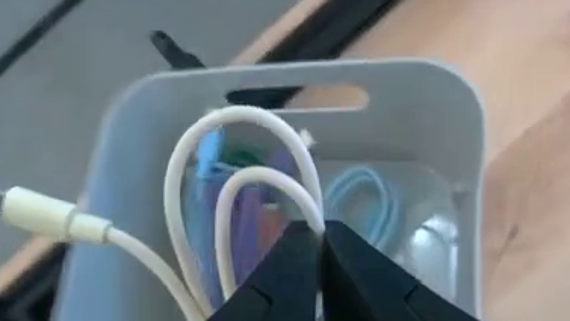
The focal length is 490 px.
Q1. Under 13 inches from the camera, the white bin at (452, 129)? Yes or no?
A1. yes

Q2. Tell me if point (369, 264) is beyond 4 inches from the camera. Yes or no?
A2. no

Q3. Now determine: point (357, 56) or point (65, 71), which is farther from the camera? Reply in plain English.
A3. Seen from the camera, of point (357, 56) and point (65, 71) the further one is point (65, 71).

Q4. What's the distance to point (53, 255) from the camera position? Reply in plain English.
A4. From the lens, point (53, 255) is about 10.2 inches away.

